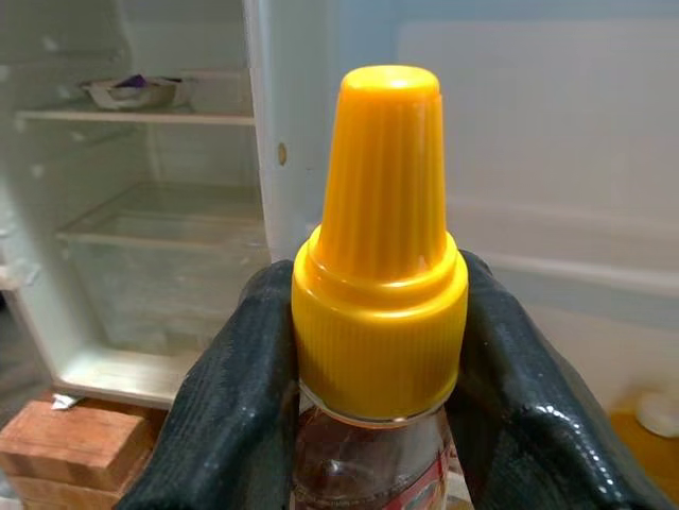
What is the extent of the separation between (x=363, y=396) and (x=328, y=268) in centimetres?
2.1

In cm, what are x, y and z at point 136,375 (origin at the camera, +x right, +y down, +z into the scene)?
(-32.3, 20.1, 68.6)

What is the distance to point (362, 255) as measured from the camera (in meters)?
0.060

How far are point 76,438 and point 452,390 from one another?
744 mm

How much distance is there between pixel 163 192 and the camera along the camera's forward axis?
792 millimetres

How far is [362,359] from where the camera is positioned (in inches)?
2.48

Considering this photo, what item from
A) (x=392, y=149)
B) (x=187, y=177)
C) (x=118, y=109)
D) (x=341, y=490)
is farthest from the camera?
(x=187, y=177)

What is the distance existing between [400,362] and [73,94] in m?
0.740

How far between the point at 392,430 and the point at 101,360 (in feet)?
2.529

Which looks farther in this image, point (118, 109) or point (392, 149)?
point (118, 109)

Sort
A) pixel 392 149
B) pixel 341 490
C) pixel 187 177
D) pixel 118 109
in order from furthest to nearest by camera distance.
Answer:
pixel 187 177, pixel 118 109, pixel 341 490, pixel 392 149

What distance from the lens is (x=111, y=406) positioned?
0.700 metres

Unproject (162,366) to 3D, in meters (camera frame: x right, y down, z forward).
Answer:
(-0.284, 0.188, 0.694)

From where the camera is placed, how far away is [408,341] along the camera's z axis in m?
0.062

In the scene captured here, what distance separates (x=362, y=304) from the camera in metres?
0.061

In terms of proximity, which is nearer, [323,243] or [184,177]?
[323,243]

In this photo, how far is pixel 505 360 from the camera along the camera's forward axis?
0.063m

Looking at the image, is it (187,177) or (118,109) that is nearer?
(118,109)

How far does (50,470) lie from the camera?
24.90 inches

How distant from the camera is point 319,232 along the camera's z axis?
2.59 inches

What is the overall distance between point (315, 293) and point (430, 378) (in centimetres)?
2.2

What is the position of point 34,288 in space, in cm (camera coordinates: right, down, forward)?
(-43.9, 5.6, 62.0)

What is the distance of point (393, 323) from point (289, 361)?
1.8 cm
